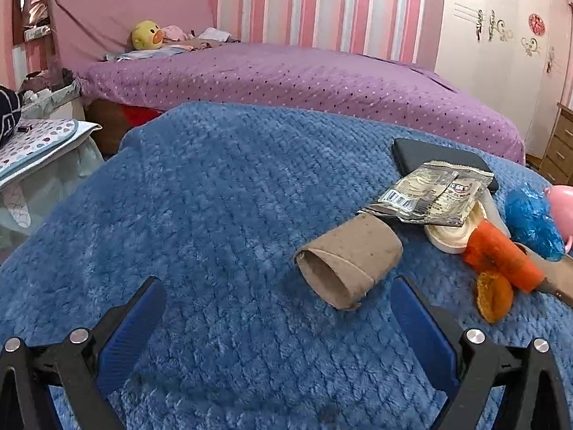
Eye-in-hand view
Does the width of the cardboard tube exceed 0.03 m? Answer yes or no. Answer: yes
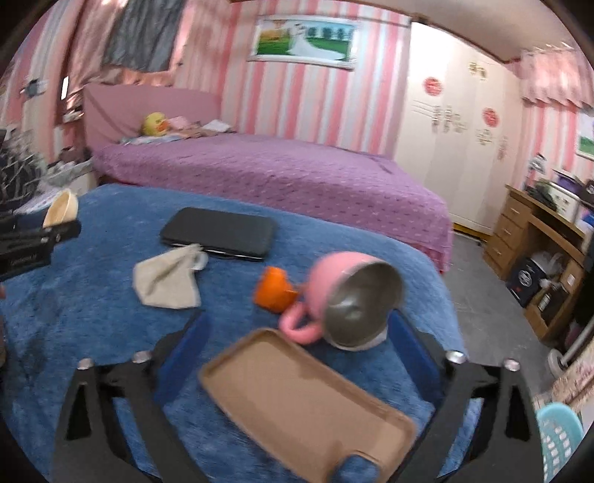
Does the width of the orange cup exceed 0.059 m? Answer yes or no. Answer: no
